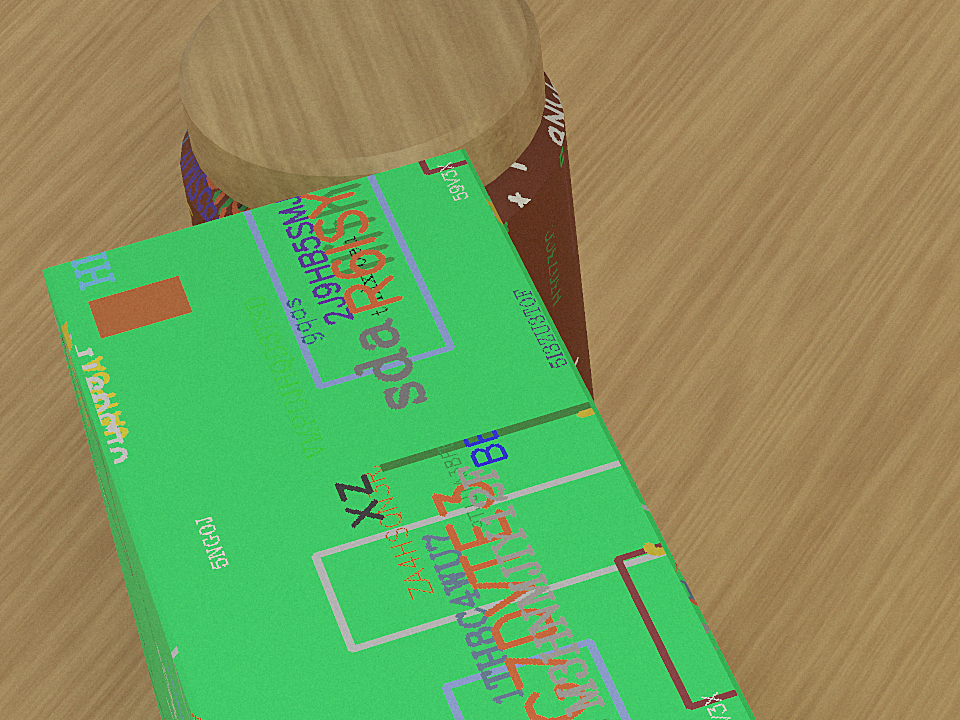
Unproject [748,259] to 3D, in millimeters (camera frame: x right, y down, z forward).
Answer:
(60, -22, 709)

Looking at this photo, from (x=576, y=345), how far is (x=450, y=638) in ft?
0.688

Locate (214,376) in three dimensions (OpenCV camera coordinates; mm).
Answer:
(-33, 2, 397)

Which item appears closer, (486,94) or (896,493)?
(486,94)

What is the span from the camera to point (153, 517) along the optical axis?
0.380m

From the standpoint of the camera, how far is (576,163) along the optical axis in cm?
73.9

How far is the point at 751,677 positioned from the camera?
0.623m

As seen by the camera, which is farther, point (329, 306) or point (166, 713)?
point (166, 713)

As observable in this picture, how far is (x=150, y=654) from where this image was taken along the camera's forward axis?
1.444 feet

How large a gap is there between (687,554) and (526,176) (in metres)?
0.140

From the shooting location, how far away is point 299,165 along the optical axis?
0.514 meters

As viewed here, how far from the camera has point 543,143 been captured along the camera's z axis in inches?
21.16

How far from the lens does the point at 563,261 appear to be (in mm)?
551

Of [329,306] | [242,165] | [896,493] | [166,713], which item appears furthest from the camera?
[896,493]

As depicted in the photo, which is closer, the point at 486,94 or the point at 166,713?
the point at 166,713

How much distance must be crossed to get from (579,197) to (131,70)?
0.409ft

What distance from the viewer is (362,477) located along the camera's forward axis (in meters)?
0.382

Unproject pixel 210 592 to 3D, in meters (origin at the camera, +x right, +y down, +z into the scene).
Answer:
(-0.032, 0.027, 0.371)

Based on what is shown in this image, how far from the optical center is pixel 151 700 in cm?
63.4

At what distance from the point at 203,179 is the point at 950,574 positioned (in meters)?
0.187

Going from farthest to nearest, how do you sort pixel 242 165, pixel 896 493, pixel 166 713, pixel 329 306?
pixel 896 493 → pixel 242 165 → pixel 166 713 → pixel 329 306

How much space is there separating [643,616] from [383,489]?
0.038 metres

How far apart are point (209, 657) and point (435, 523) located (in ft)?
0.104
